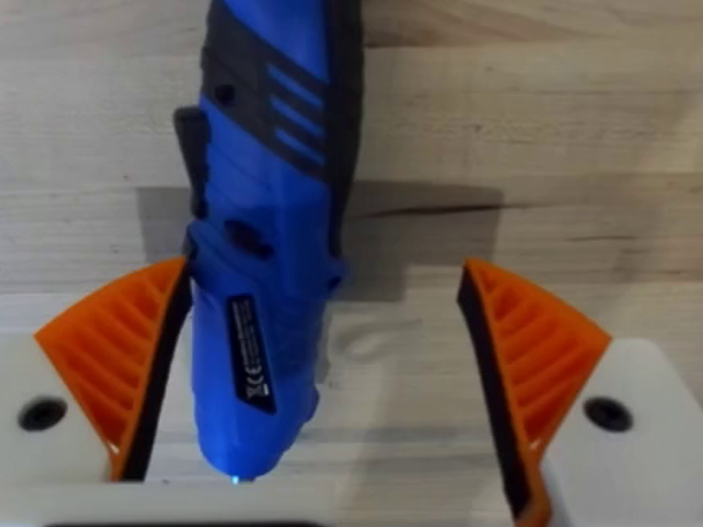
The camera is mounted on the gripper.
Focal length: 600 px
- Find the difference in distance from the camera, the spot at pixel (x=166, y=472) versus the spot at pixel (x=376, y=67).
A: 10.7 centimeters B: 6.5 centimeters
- A: 10.7 centimeters
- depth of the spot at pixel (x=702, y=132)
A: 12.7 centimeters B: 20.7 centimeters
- B: 20.7 centimeters
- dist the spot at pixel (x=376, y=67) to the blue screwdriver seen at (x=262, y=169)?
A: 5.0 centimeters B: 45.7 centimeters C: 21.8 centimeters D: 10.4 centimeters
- A: 5.0 centimeters
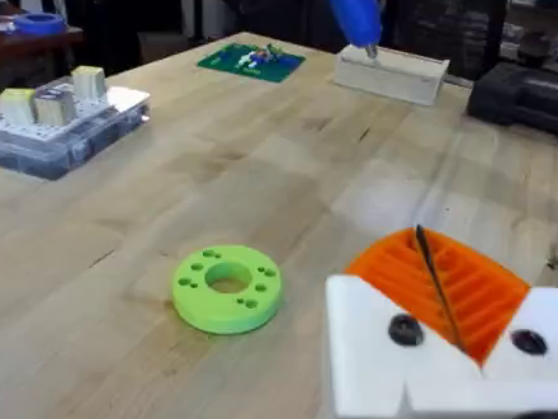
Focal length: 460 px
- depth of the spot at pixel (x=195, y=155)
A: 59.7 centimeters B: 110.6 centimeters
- A: 59.7 centimeters
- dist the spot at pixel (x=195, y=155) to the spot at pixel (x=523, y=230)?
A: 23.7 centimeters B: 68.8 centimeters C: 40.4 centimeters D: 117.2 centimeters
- C: 40.4 centimeters
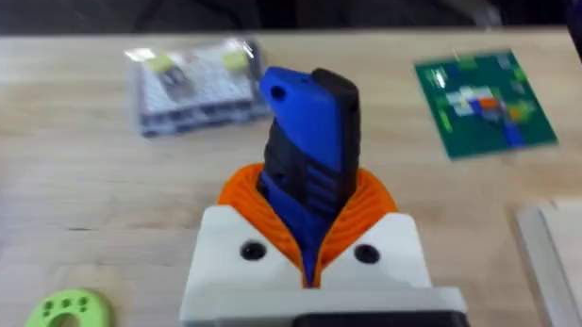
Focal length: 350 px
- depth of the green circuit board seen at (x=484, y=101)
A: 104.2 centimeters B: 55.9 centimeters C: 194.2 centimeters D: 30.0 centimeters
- B: 55.9 centimeters
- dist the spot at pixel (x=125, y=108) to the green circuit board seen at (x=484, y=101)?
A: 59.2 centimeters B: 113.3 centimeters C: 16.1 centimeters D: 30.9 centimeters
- A: 59.2 centimeters
